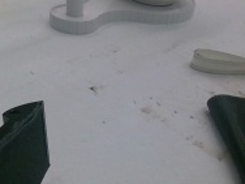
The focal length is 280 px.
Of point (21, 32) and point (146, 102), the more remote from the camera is point (21, 32).
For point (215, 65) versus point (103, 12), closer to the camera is point (215, 65).
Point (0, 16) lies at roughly 13.7 in from the camera.
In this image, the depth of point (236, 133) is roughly 8.1 in.
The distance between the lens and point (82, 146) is 7.7 in.
